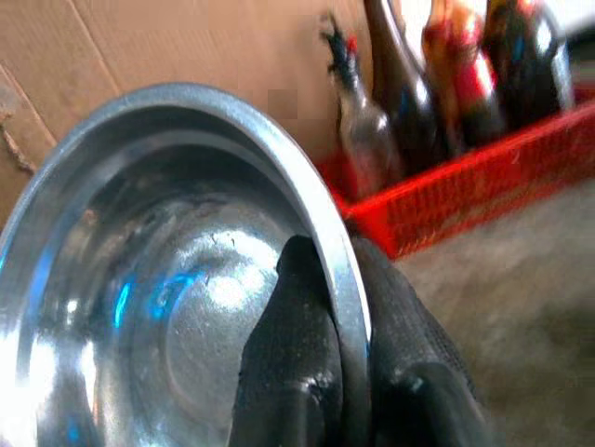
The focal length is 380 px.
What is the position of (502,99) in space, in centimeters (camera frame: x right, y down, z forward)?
(20.5, -11.8, 37.6)

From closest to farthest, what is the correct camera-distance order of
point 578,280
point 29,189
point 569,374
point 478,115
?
point 29,189, point 569,374, point 578,280, point 478,115

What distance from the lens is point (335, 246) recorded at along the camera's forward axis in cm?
6.7

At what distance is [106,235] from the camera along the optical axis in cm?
14.6

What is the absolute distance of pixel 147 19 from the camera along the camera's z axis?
463 mm

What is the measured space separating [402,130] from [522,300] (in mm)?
194

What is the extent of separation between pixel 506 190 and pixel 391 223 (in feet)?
0.394

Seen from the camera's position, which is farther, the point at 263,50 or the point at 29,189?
the point at 263,50

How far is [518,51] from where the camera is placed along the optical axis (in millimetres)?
362

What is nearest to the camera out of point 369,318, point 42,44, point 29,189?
point 369,318

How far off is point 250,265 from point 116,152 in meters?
0.059

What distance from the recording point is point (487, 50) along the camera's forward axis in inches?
14.88

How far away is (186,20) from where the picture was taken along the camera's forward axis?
0.469 m

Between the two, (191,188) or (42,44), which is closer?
(191,188)

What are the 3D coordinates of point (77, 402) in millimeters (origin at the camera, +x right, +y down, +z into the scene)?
(-82, 69, 140)

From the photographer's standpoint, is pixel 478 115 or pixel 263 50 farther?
pixel 263 50

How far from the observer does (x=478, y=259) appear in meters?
0.334

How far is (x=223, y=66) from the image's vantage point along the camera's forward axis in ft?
1.614

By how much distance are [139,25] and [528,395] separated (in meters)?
0.531

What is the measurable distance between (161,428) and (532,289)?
0.267 meters

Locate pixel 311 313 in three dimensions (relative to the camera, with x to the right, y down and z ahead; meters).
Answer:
(0.002, 0.016, 0.063)

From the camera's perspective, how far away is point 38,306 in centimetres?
13.8

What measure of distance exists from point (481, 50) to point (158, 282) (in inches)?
14.42
